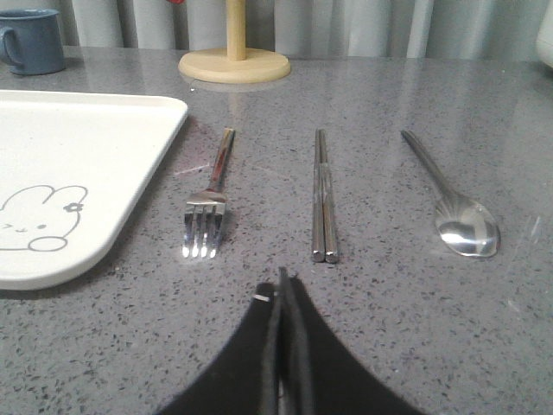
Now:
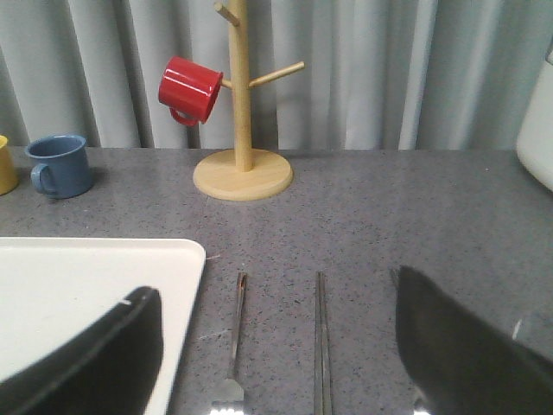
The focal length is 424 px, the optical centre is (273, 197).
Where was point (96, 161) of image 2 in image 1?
[72, 54]
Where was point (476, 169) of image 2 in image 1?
[492, 71]
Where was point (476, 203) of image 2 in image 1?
[495, 91]
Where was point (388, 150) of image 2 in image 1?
[395, 57]
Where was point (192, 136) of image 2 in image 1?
[180, 40]
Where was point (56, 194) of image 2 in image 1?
[23, 68]
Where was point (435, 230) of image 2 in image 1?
[450, 107]
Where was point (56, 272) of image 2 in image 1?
[12, 120]
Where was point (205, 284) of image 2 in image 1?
[186, 135]
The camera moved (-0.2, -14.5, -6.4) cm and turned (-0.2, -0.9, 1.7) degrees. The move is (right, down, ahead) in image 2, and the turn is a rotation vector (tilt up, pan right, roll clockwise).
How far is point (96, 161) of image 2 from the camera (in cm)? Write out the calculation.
Match in image 1: (72, 54)
Lens distortion: small
With the camera's turn undone = (72, 54) rotated by (0.2, 0.9, -1.7) degrees = (76, 59)
Disparity in y = 59 - 161 = -102 px
Pixels from centre = 59 - 197 = -138 px
Depth = (focal length · move down - pixels from centre · move ahead) / disparity = (424 · (-14.5) - (-138) · (-6.4)) / (-102) = (-6148 - 883.2) / (-102) = -7031.2 / (-102) = 68.9 cm
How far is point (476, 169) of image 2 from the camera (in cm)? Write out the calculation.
Match in image 1: (492, 71)
Lens distortion: small
With the camera's turn undone = (492, 71) rotated by (0.2, 0.9, -1.7) degrees = (497, 62)
Disparity in y = 62 - 169 = -107 px
Pixels from centre = 62 - 197 = -135 px
Depth = (focal length · move down - pixels from centre · move ahead) / disparity = (424 · (-14.5) - (-135) · (-6.4)) / (-107) = (-6148 - 864) / (-107) = -7012 / (-107) = 65.5 cm
